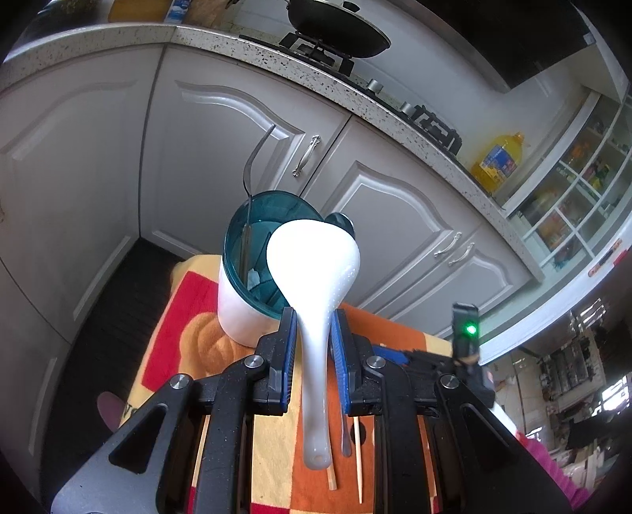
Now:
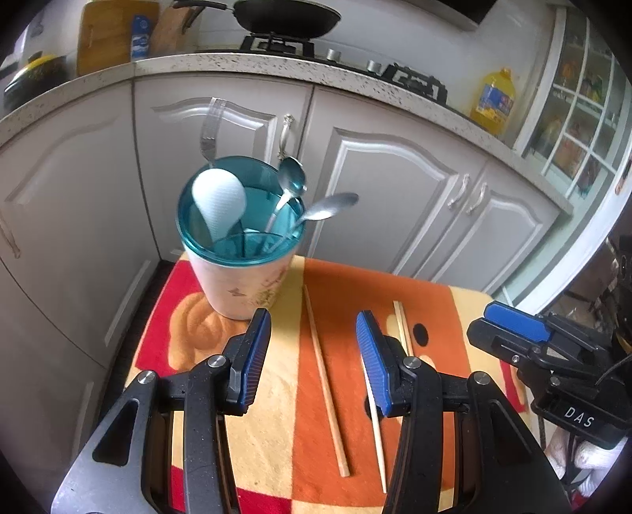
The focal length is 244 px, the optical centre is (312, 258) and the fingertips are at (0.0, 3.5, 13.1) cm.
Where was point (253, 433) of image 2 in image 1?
[261, 453]
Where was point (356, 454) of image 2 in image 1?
[341, 471]
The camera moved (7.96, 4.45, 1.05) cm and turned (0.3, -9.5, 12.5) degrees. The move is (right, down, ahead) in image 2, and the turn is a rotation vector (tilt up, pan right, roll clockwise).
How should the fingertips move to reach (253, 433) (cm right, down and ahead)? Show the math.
Same point in image 1: (261, 453)
Lens distortion: too large to triangulate
Depth ≈ 18.4 cm
Right of the camera ≈ -5.6 cm
Down from the camera ≈ 16.7 cm
Offset = (right, down, depth) − fingertips = (-5.6, 16.7, 18.4) − (0.0, 3.5, 13.1) = (-5.6, 13.2, 5.3) cm
Between the fingers? no
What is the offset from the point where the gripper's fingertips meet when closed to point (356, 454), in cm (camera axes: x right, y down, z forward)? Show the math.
Same point in image 1: (341, 471)
Lens distortion: too large to triangulate
Depth ≈ 18.5 cm
Right of the camera ≈ 4.4 cm
Down from the camera ≈ 19.9 cm
Offset = (right, down, depth) − fingertips = (4.4, 19.9, 18.5) − (0.0, 3.5, 13.1) = (4.4, 16.4, 5.4) cm
Between the fingers? no
